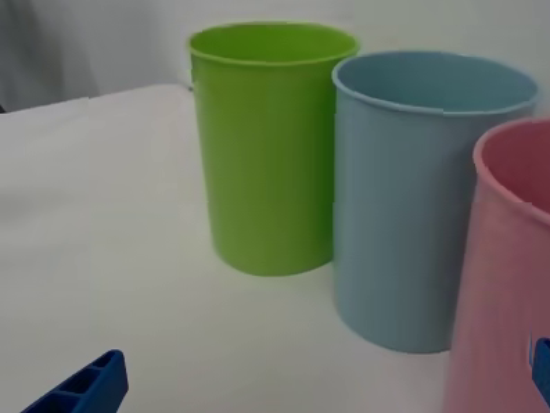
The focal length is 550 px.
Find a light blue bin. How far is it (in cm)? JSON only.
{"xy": [405, 176], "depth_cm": 38.9}
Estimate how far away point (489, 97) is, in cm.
48.6
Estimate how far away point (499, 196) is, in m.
0.266
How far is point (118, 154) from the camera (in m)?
0.810
